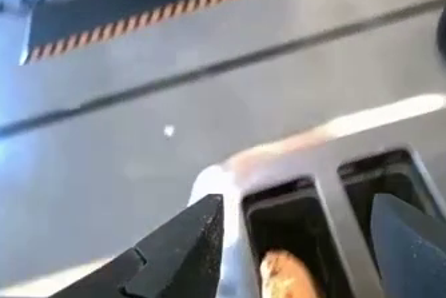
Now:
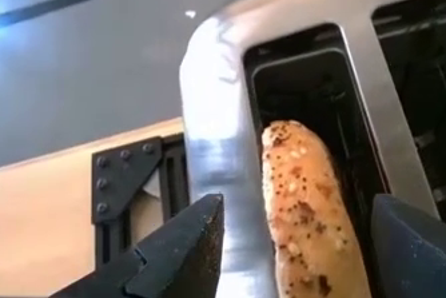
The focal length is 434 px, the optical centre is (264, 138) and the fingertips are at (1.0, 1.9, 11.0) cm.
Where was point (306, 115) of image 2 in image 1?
[291, 247]
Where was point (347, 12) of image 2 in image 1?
[320, 167]
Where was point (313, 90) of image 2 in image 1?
[295, 224]
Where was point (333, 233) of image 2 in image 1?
out of view
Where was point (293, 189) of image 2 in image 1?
out of view
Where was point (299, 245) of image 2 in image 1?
out of view
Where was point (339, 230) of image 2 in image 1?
out of view
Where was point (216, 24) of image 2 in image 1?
[220, 174]
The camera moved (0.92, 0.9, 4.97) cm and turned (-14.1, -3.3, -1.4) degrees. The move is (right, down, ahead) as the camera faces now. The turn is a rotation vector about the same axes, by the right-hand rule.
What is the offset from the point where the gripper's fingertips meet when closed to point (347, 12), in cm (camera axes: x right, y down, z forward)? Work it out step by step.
Same point in image 1: (320, 167)
Lens distortion: small
With the camera's turn undone = (320, 167) rotated by (14.1, 3.3, 1.4) degrees = (347, 61)
Parallax in y = 61 - 12 = 49 px
Pixels from centre = 61 - 138 = -77 px
Depth = (focal length · move down - pixels from centre · move ahead) / parallax = (434 · 0.9 - (-77) · 4.97) / 49 = (390.6 - (-382.69)) / 49 = 773.29 / 49 = 15.8 cm
Right of the camera = (x - centre x) · depth / focal length = (347 - 264) · 15.8 / 434 = 3.0 cm
Down from the camera = (y - centre y) · depth / focal length = (12 - 138) · 15.8 / 434 = -4.6 cm
From the fingertips = (right, down, depth) - fingertips = (3.0, -4.6, 15.8) - (1.0, 1.9, 11.0) = (2.0, -6.5, 4.8) cm
Between the fingers? no
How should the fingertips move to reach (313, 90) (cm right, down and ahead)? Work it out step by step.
Same point in image 1: (295, 224)
Lens distortion: small
With the camera's turn undone = (295, 224) rotated by (14.1, 3.3, 1.4) degrees = (319, 117)
Parallax in y = 117 - 90 = 27 px
Pixels from centre = 117 - 138 = -21 px
Depth = (focal length · move down - pixels from centre · move ahead) / parallax = (434 · 0.9 - (-21) · 4.97) / 27 = (390.6 - (-104.37)) / 27 = 494.97 / 27 = 18.3 cm
Right of the camera = (x - centre x) · depth / focal length = (313 - 264) · 18.3 / 434 = 2.1 cm
Down from the camera = (y - centre y) · depth / focal length = (90 - 138) · 18.3 / 434 = -2.0 cm
From the fingertips = (right, down, depth) - fingertips = (2.1, -2.0, 18.3) - (1.0, 1.9, 11.0) = (1.1, -3.9, 7.3) cm
Between the fingers? no
